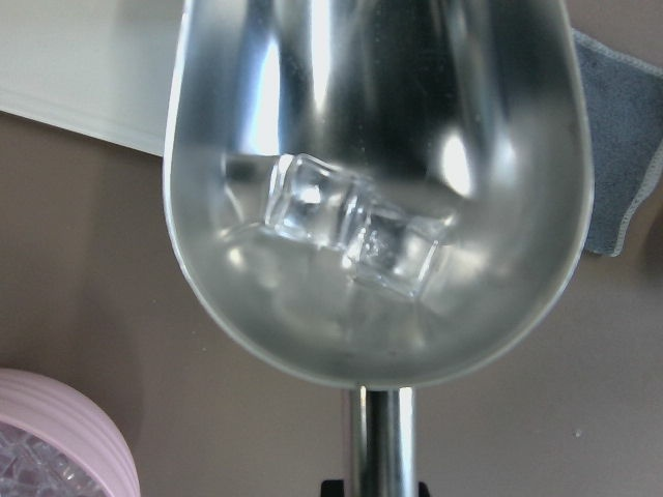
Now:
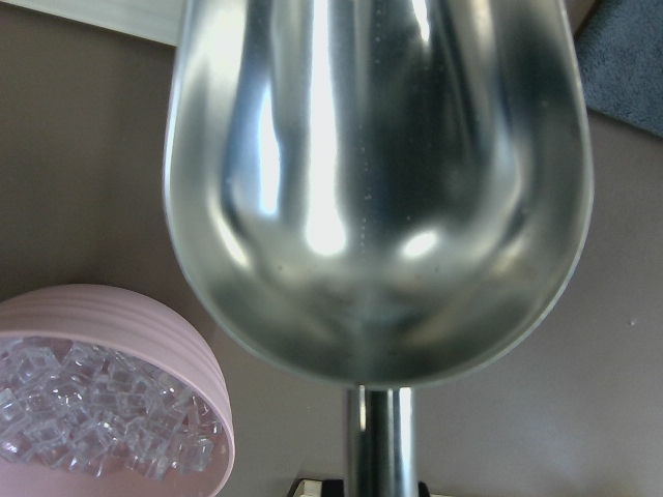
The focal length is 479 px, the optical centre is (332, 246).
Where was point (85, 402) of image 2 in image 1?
out of view
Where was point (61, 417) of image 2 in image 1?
out of view
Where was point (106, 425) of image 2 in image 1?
out of view
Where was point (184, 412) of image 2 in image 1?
out of view
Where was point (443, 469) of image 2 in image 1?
out of view
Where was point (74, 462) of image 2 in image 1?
out of view
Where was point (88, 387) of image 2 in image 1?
out of view
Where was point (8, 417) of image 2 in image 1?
out of view
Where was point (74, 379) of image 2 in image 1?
out of view
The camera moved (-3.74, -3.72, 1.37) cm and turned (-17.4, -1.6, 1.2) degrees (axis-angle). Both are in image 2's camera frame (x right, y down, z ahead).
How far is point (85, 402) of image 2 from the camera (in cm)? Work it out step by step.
Same point in image 1: out of view, so can't triangulate
Depth ≈ 35.1 cm
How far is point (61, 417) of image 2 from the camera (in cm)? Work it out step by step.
Same point in image 1: out of view, so can't triangulate
Depth ≈ 35.0 cm
